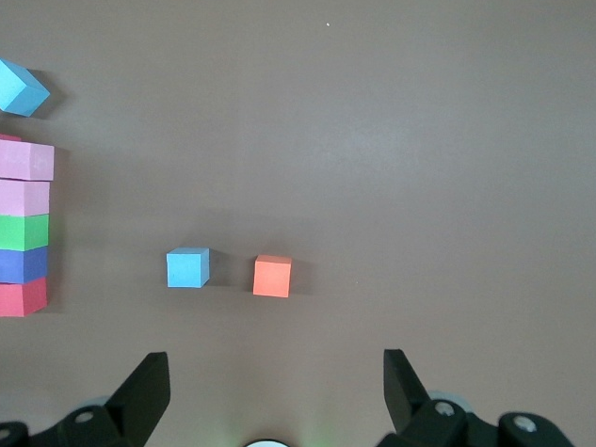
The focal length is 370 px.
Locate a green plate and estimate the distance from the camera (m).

No green plate in this image

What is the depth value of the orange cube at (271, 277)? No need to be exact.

0.63 metres

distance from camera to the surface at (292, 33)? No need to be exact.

0.64 metres

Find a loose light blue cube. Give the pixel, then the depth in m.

(21, 88), 0.60 metres

